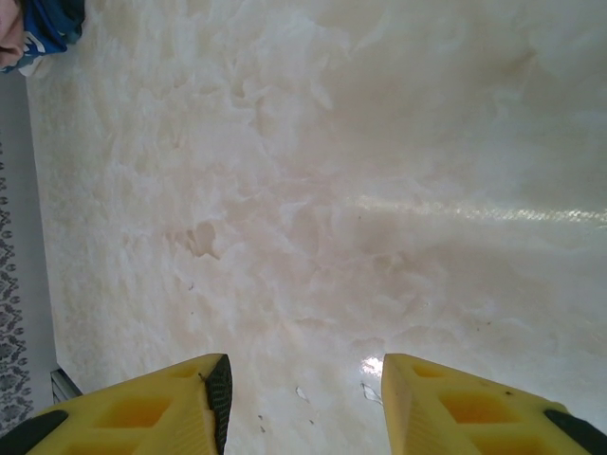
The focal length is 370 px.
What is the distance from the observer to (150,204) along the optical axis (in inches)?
12.96

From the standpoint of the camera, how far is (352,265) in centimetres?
18.2

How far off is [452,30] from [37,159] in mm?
674

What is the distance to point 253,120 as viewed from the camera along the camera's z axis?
220 mm

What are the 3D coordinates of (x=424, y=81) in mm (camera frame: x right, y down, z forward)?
(48, -60, 147)

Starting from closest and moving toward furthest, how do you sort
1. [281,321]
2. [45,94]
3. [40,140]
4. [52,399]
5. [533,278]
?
1. [533,278]
2. [281,321]
3. [45,94]
4. [40,140]
5. [52,399]

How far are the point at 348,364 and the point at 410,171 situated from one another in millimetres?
102

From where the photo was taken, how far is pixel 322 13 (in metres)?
0.177

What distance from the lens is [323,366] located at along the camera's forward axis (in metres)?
0.203

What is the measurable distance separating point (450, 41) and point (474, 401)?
4.94 inches

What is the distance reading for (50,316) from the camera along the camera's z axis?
2.312 feet

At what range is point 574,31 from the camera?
0.113 meters

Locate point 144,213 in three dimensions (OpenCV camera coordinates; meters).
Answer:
(-0.145, -0.016, 0.339)

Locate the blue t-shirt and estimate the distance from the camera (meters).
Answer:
(52,23), 0.385 meters

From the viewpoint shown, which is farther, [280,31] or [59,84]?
[59,84]

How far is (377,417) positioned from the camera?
0.599ft

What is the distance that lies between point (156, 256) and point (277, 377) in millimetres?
169

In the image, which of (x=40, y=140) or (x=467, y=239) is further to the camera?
(x=40, y=140)
